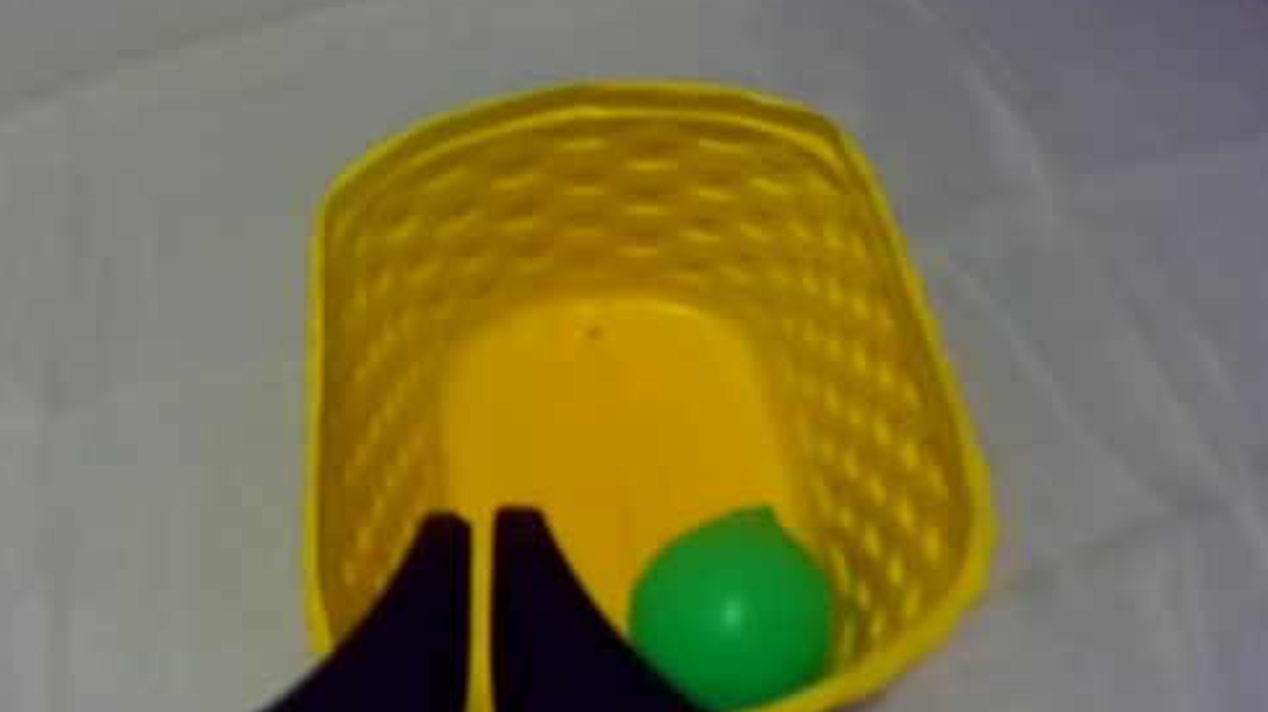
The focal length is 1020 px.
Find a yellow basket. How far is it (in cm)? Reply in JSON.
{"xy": [627, 352], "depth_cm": 37.6}
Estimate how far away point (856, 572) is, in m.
0.290
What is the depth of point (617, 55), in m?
0.487
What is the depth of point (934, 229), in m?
0.407
